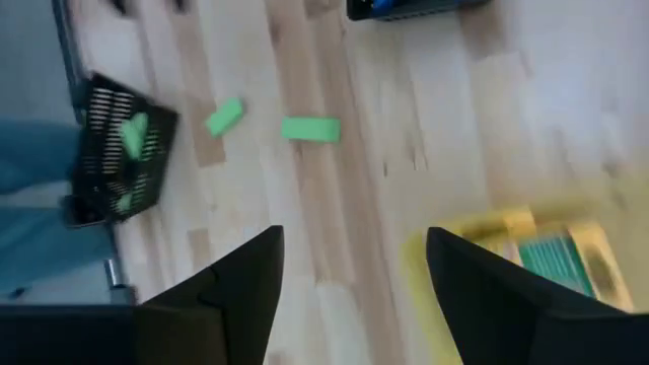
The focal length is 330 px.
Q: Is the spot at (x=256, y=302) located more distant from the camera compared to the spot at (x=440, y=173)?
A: Nope.
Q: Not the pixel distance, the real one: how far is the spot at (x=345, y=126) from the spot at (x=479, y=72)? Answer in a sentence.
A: The distance is about 123 mm.
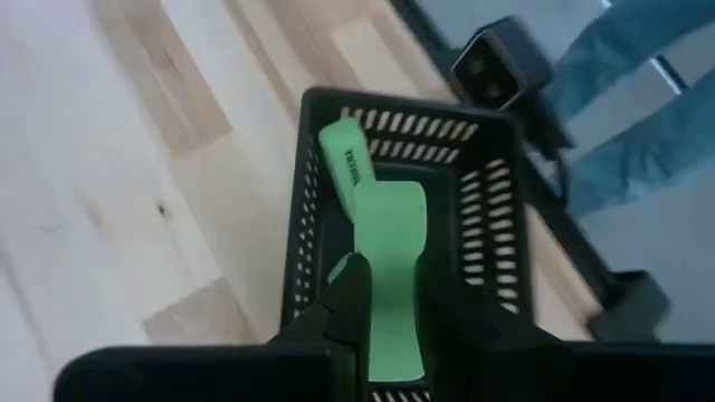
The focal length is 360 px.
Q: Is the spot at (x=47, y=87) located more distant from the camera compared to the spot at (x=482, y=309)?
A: Yep.
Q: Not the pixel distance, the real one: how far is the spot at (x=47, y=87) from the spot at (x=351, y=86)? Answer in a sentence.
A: The distance is about 179 mm.
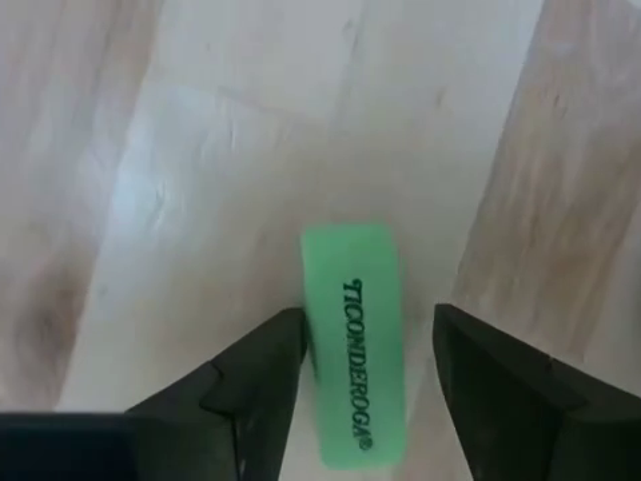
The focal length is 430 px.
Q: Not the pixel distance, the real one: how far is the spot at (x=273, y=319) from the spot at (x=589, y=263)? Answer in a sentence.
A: The distance is about 69 mm.
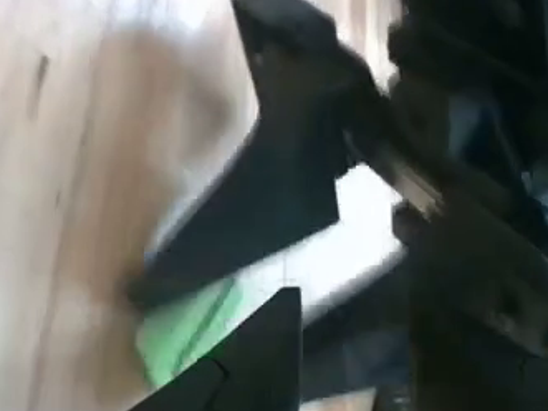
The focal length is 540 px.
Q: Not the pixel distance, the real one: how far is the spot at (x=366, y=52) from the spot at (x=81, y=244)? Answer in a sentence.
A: The distance is about 338 mm.
